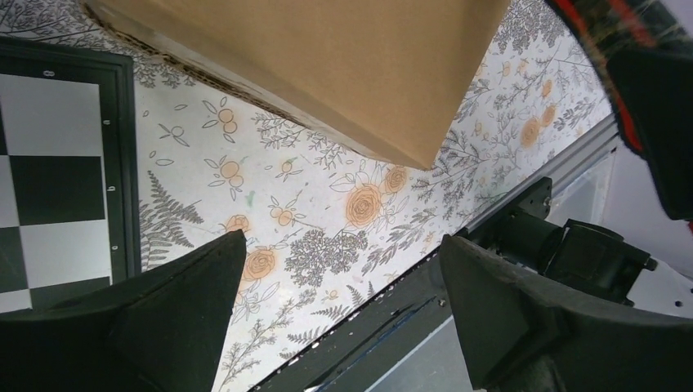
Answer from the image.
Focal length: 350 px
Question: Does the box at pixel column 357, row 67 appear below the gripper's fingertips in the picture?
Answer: No.

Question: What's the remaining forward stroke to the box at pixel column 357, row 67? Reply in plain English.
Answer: In the gripper's forward direction, the gap from the tips to the box at pixel column 357, row 67 measures 6.8 cm.

